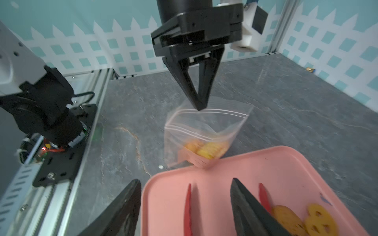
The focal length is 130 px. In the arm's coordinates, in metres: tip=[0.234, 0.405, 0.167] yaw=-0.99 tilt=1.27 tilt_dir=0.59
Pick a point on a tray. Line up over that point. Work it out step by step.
Tray: at (245, 167)
Going straight down, the gripper lands at: (188, 226)
Error right in the image ≈ 0.109 m
Error up in the image ≈ 0.084 m
Image right, in the arm's axes = (cos(yaw), sin(yaw)) = (cos(-0.99), sin(-0.99)) = (0.549, -0.836)
Image up, in the arm's axes = (-sin(yaw), cos(yaw)) = (0.836, 0.549)
Move = error right × image right + error up × image up = 0.109 × (0.549, -0.836) + 0.084 × (0.836, 0.549) = (0.130, -0.045) m
Goal = tip + move = (0.234, 0.405) + (0.130, -0.045) = (0.364, 0.360) m
Length of the move = √(0.130² + (-0.045)²) = 0.138 m
Lined up before moving (within 0.02 m)? 0.138 ≥ 0.02, so no
